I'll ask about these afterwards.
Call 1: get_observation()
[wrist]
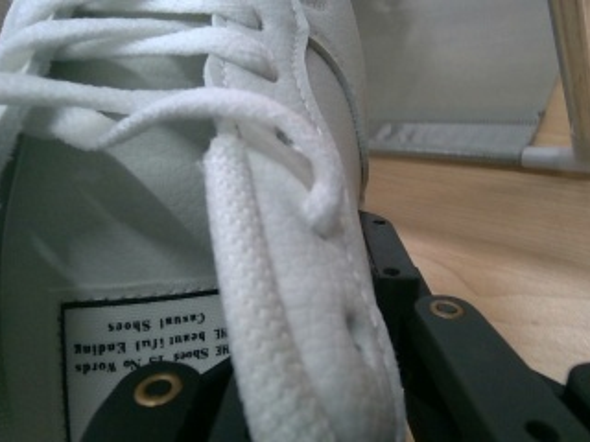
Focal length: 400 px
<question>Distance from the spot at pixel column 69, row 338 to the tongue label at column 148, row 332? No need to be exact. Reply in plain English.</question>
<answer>The 3D distance between the tongue label at column 148, row 332 and the spot at pixel column 69, row 338 comes to 2 cm.</answer>
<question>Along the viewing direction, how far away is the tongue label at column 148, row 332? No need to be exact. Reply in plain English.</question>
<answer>Seen from the camera, the tongue label at column 148, row 332 lies at a depth of 10 cm.</answer>
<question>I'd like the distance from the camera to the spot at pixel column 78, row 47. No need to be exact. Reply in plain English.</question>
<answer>The distance between the lens and the spot at pixel column 78, row 47 is 8 cm.</answer>
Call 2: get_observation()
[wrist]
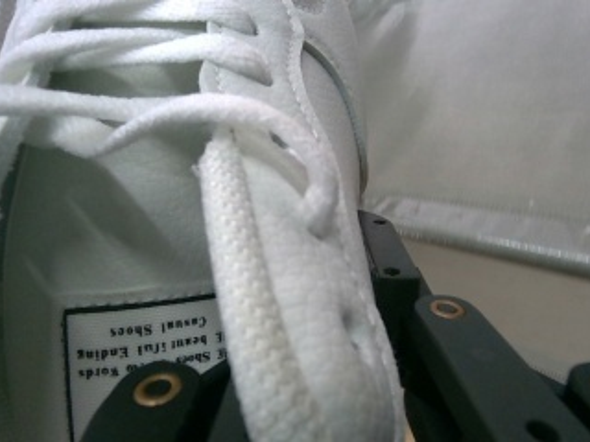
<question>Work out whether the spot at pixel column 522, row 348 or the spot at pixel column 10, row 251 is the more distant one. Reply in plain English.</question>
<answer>Given the spot at pixel column 522, row 348 and the spot at pixel column 10, row 251, the farther one from the lens is the spot at pixel column 522, row 348.</answer>
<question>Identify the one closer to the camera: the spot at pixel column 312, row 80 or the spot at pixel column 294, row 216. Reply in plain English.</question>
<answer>In the comparison between the spot at pixel column 312, row 80 and the spot at pixel column 294, row 216, the closer to the camera is the spot at pixel column 294, row 216.</answer>
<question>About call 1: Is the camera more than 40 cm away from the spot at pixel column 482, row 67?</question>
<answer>No.</answer>
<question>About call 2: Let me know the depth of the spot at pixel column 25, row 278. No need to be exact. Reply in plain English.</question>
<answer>The range from the camera to the spot at pixel column 25, row 278 is 10 cm.</answer>
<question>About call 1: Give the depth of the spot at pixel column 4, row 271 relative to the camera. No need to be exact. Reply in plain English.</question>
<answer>The distance between the lens and the spot at pixel column 4, row 271 is 10 cm.</answer>
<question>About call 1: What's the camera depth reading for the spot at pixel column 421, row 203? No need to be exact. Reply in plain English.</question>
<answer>The spot at pixel column 421, row 203 has a depth from the camera of 24 cm.</answer>
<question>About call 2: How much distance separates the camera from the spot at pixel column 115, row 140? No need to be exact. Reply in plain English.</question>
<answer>Seen from the camera, the spot at pixel column 115, row 140 lies at a depth of 8 cm.</answer>
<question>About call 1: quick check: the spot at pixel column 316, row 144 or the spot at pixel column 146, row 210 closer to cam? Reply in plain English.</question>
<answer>Comparing how far the spot at pixel column 316, row 144 and the spot at pixel column 146, row 210 are from the camera, the nearer is the spot at pixel column 316, row 144.</answer>
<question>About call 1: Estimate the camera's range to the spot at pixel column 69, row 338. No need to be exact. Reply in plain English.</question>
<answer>The spot at pixel column 69, row 338 has a depth from the camera of 10 cm.</answer>
